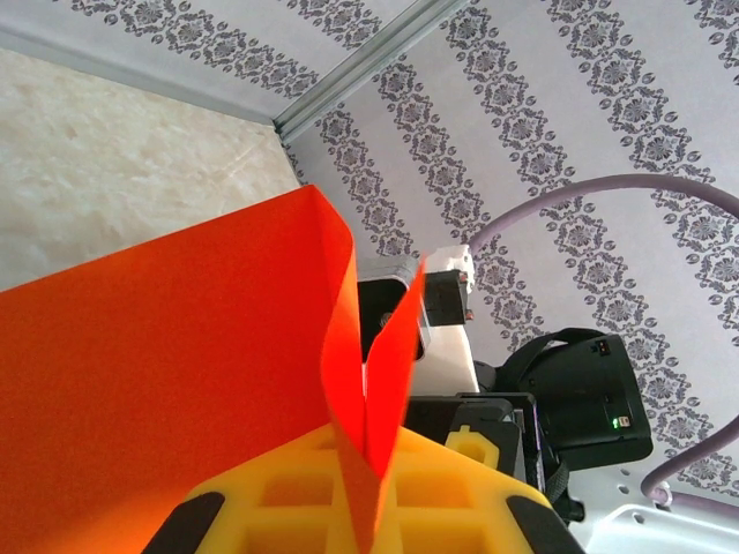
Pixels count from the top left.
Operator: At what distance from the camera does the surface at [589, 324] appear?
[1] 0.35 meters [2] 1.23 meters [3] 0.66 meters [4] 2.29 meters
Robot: [3]
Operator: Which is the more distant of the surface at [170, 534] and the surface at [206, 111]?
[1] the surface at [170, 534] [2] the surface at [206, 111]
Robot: [2]
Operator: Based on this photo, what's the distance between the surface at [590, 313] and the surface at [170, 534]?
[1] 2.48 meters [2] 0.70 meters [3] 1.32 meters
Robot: [2]
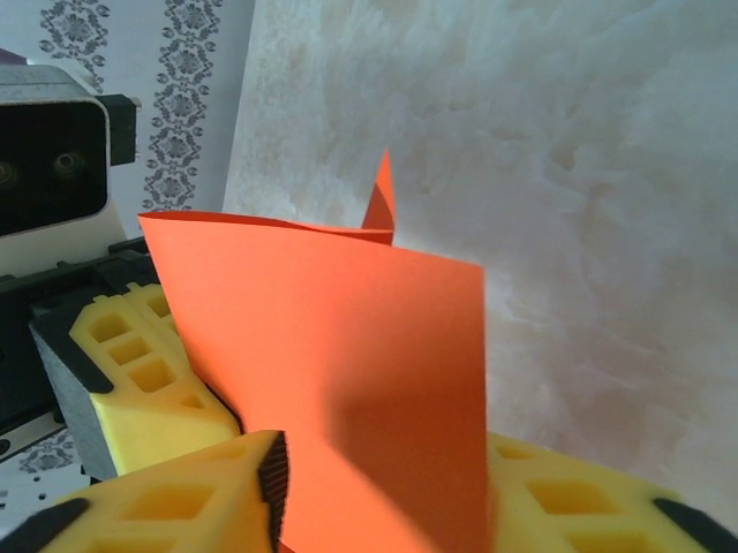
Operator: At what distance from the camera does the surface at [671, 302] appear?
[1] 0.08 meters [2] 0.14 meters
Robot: [2]
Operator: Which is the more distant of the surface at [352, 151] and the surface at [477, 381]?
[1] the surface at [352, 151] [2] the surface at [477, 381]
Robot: [1]
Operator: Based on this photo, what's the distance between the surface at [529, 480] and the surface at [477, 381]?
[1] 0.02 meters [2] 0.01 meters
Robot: [1]
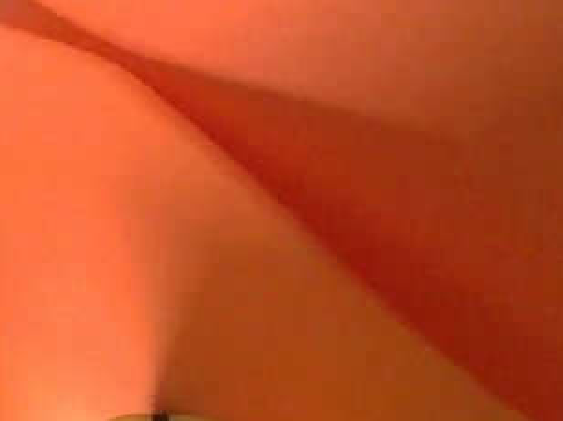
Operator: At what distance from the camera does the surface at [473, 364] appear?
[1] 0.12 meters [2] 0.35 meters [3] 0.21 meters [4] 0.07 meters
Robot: [4]
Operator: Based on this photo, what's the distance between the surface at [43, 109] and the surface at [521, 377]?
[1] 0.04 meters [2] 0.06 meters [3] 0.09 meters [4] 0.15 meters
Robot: [2]
